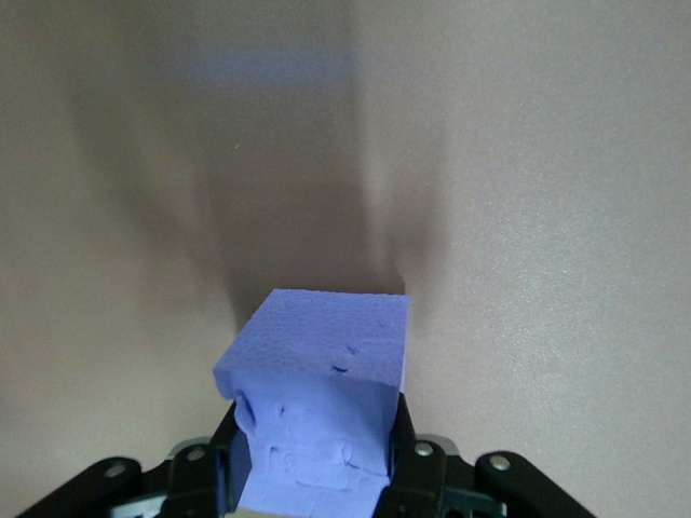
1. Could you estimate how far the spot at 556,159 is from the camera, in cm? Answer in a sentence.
The depth of the spot at 556,159 is 15.2 centimeters.
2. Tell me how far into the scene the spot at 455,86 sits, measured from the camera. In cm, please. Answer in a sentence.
The z-distance from the camera to the spot at 455,86 is 15.0 centimeters.
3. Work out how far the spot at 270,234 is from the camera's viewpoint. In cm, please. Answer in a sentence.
The z-distance from the camera to the spot at 270,234 is 17.9 centimeters.
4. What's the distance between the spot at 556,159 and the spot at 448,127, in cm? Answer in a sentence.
The spot at 556,159 and the spot at 448,127 sit about 4.1 centimeters from each other.
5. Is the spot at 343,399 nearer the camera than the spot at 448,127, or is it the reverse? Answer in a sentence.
The nearer to the camera, of the spot at 343,399 and the spot at 448,127, is the spot at 343,399.
